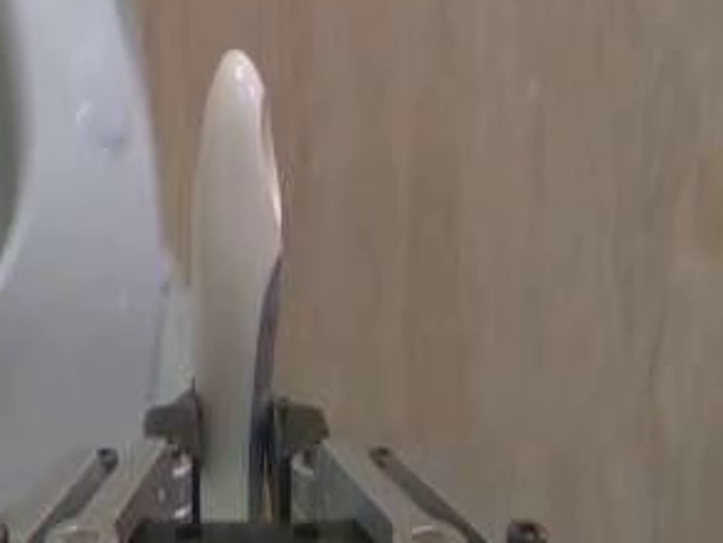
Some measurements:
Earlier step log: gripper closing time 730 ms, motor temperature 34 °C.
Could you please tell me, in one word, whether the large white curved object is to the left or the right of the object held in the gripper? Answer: Left
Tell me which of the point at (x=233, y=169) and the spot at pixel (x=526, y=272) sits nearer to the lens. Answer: point at (x=233, y=169)
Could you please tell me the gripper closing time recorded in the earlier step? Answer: 730 ms
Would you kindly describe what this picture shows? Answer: A gripper holds a long, pale, glossy object upright in the image, with a large white curved object beside it and a brownish wood-like surface behind.
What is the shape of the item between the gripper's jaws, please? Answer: Long with a rounded, tapered tip
